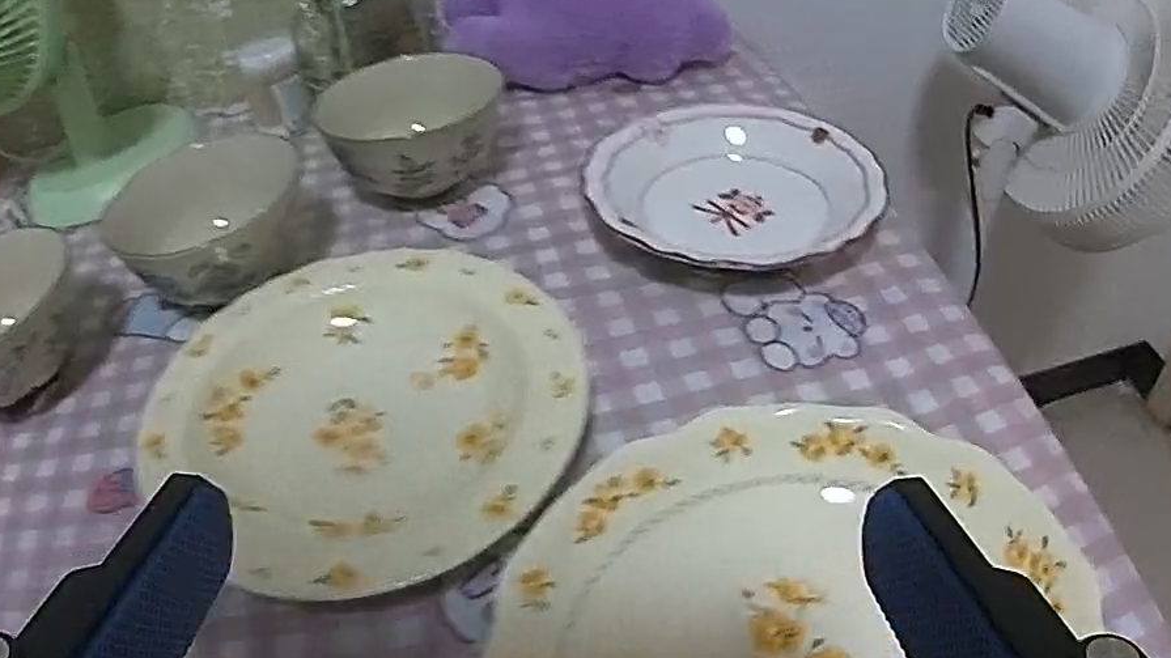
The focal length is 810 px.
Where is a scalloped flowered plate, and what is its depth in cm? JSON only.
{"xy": [381, 411], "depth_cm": 36.7}
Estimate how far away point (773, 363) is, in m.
0.37
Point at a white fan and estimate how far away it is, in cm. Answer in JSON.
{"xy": [1115, 73], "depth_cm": 55.0}
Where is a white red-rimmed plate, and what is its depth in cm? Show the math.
Pixel: (730, 186)
Opposite edges: (584, 187), (886, 187)
Size in the image = 886 - 584 = 302 px
True size ≈ 17.4 cm
Depth = focal length * true size / size in the image = 810 * 17.4 / 302 = 46.7 cm
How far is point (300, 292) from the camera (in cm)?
40.5
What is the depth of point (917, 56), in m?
0.76
